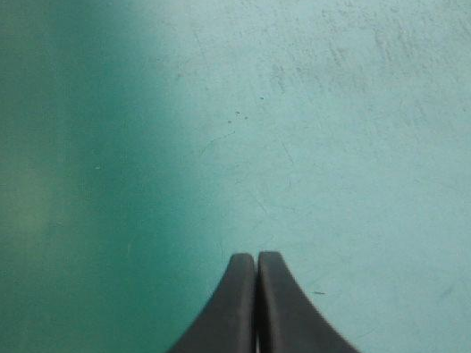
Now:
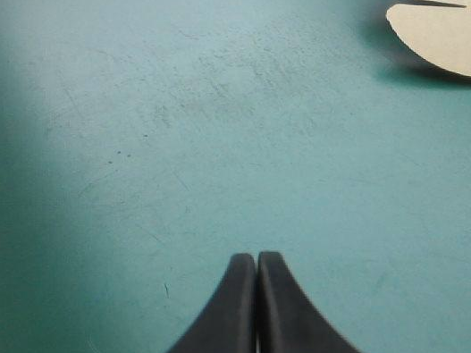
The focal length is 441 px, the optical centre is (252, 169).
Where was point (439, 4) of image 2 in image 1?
out of view
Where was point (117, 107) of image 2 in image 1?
[239, 60]
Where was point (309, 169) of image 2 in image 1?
[408, 166]
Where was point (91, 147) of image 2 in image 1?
[214, 101]
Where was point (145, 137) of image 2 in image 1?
[261, 99]
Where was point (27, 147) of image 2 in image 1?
[160, 90]
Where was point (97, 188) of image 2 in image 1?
[217, 146]
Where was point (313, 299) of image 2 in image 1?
[384, 294]
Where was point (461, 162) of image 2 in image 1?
out of view
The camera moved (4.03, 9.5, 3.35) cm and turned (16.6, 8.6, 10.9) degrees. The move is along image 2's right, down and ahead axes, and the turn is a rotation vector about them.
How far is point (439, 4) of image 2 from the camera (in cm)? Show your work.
Match in image 1: out of view, so can't triangulate
Depth ≈ 50.9 cm
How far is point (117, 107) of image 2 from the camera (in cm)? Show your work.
Match in image 1: (239, 60)
Lens distortion: small
With the camera's turn undone = (239, 60) rotated by (-16.6, -8.6, -10.9) degrees = (165, 199)
Parallax in y = 199 - 107 = 92 px
Pixels from centre = 199 - 169 = 30 px
Depth = (focal length × move down - pixels from centre × move ahead) / parallax = (441 × 9.5 - 30 × 3.35) / 92 = (4189.5 - 100.5) / 92 = 4089 / 92 = 44.4 cm
